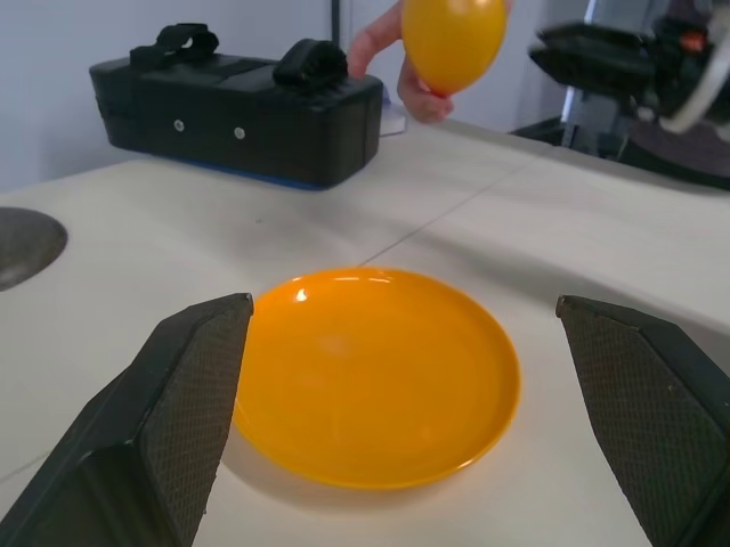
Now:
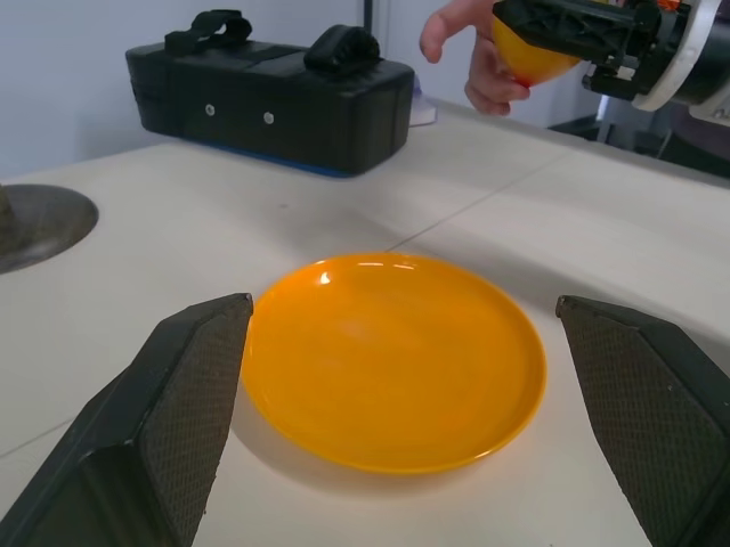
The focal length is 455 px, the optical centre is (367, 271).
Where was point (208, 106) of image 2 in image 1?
[177, 122]
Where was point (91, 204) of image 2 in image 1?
[60, 226]
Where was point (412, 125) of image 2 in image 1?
[382, 135]
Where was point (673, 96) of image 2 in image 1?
moved
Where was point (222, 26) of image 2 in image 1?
[189, 40]
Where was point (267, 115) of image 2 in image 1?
[238, 130]
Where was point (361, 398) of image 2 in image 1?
[342, 414]
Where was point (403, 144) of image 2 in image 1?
[374, 154]
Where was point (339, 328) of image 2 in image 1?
[318, 345]
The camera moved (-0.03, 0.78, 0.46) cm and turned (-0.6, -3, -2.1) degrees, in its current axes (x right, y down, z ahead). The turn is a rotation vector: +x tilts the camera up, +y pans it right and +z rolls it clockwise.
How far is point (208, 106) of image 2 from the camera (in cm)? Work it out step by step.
Same point in image 1: (177, 122)
Lens distortion: small
Without the rotation = (177, 122) rotated by (0.6, 3, 2.1) degrees = (209, 113)
Parallax in y = 113 - 106 = 7 px, too small to triangulate
Depth ≈ 56.0 cm
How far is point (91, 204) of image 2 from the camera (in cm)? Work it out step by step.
Same point in image 1: (60, 226)
Lens distortion: small
Without the rotation = (60, 226) rotated by (0.6, 3, 2.1) degrees = (95, 212)
Parallax in y = 212 - 204 = 8 px, too small to triangulate
Depth ≈ 45.0 cm
